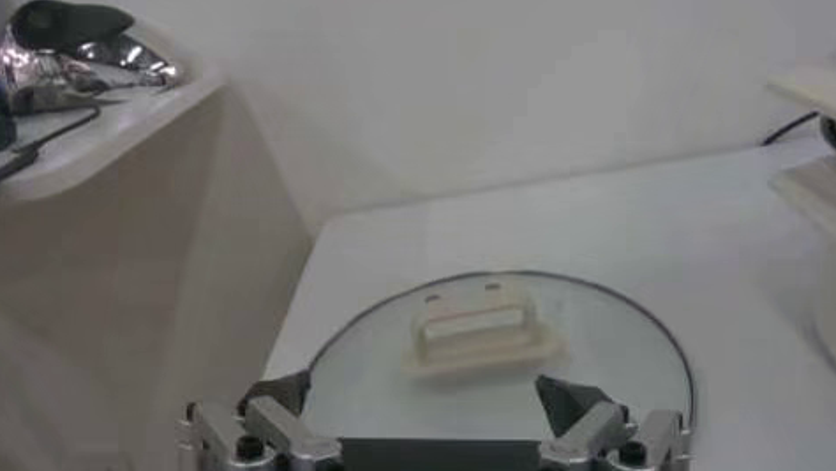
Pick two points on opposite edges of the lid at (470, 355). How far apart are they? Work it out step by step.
Actual size ≈ 28.2 cm
Edges: (318, 355), (683, 355)
Size in pixels = 683 − 318 = 365 px
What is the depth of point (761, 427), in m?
0.344
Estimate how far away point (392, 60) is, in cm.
66.1
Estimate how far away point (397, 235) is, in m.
0.660
